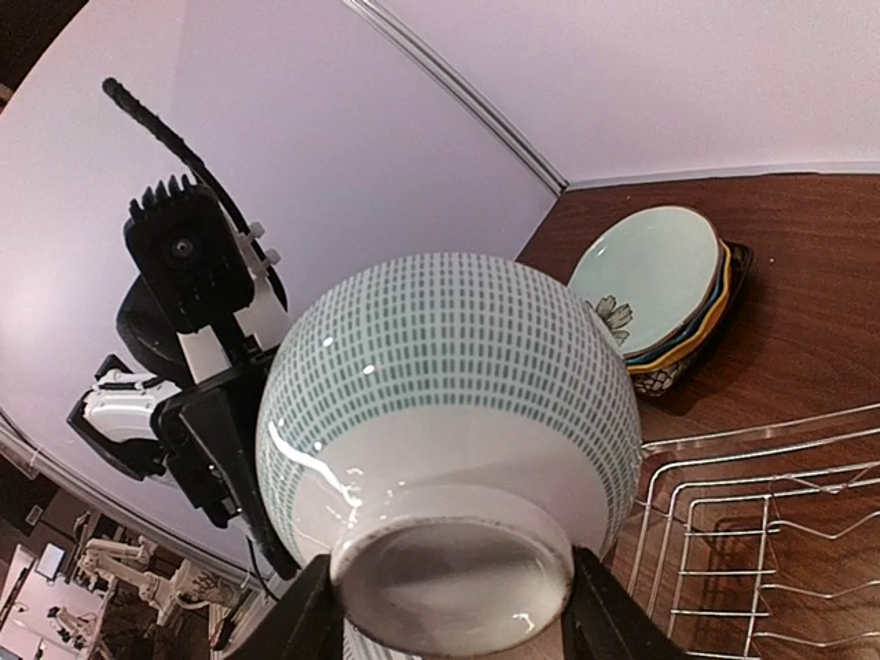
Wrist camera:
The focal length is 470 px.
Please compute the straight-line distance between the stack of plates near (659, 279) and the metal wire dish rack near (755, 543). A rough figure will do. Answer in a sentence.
The distance separating the stack of plates near (659, 279) and the metal wire dish rack near (755, 543) is roughly 27 centimetres.
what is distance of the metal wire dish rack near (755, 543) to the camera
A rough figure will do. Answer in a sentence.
From the lens, the metal wire dish rack near (755, 543) is about 27 centimetres away.
